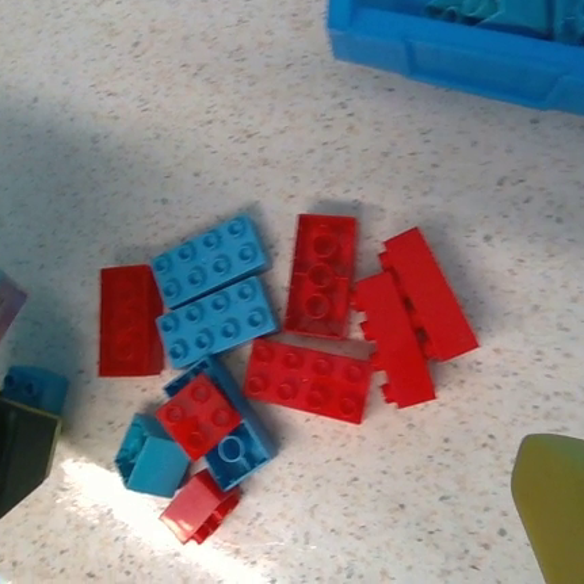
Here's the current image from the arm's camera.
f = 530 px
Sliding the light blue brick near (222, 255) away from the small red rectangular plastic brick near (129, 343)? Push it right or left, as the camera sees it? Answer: Right.
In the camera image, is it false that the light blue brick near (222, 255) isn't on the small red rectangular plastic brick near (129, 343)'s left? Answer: No.
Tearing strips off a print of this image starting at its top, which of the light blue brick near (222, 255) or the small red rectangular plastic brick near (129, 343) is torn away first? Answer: The light blue brick.
